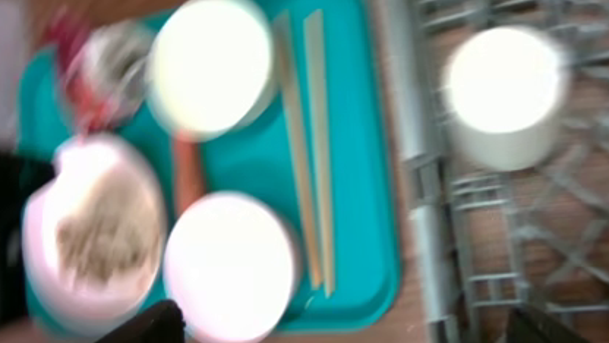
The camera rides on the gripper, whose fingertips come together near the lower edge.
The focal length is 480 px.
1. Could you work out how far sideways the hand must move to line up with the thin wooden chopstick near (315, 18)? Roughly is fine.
I'd say 3 centimetres left.
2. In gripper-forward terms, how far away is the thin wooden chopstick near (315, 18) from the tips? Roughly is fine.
Roughly 36 centimetres.
